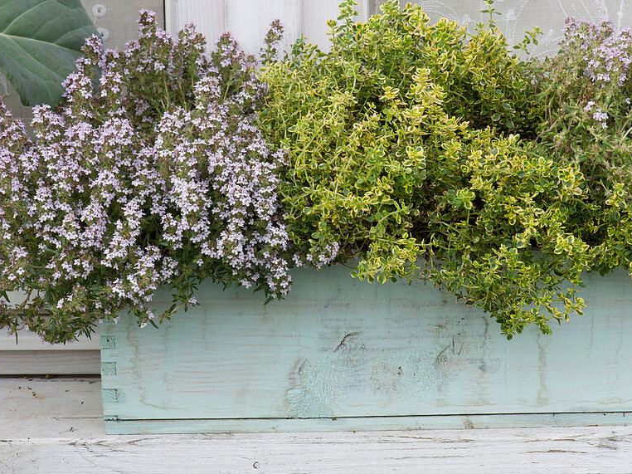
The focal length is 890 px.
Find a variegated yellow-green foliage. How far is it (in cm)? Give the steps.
Position in the image: (431, 164)
Edge pixels: (294, 49), (581, 304)
Size in pixels = sqrt((581 - 294)**2 + (304 - 49)**2) = 384 px
Real size ~ 29.1 cm
Depth = focal length * real size / size in pixels = 890 * 29.1 / 384 = 67.4 cm
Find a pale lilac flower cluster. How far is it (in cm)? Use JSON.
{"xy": [125, 190], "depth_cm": 66.1}
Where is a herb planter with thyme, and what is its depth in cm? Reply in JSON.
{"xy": [402, 217], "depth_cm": 66.6}
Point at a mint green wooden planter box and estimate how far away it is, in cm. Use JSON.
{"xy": [410, 364], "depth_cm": 70.6}
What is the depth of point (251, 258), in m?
0.667
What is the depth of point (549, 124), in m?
0.711
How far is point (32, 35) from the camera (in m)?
0.767
